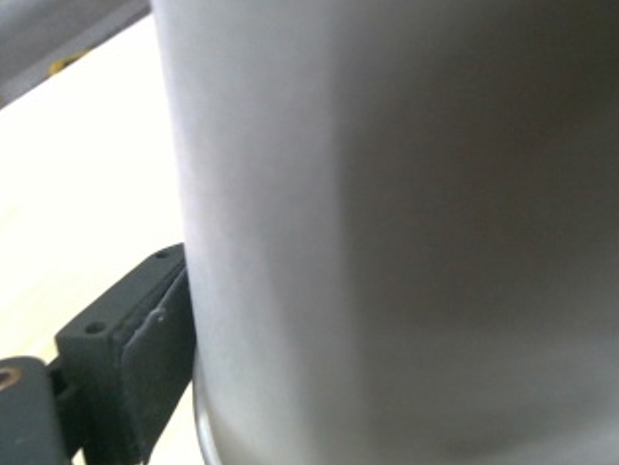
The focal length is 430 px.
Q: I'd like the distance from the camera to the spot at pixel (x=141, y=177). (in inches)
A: About 15.2 in.
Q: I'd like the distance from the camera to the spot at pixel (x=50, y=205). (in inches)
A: About 14.9 in.
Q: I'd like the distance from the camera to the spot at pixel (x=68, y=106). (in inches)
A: About 17.4 in.
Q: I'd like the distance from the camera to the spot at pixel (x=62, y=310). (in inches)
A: About 12.9 in.
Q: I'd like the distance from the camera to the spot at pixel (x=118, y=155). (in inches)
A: About 15.8 in.
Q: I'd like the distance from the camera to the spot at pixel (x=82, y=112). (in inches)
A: About 17.1 in.
